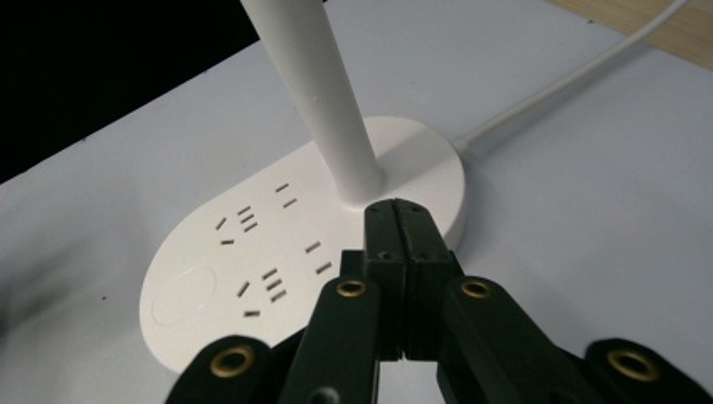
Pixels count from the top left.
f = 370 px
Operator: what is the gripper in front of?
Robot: a white oval base with sockets
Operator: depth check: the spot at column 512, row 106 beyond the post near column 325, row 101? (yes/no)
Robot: Yes.
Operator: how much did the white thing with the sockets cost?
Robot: can't tell from the photo
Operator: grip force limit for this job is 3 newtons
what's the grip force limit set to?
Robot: 3 newtons
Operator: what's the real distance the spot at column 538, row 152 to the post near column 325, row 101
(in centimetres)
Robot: 13.9 centimetres.
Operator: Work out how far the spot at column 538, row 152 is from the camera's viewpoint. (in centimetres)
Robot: 20.8 centimetres.
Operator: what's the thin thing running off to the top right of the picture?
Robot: it's a white cable.
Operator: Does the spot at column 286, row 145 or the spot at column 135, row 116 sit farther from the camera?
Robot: The spot at column 135, row 116.
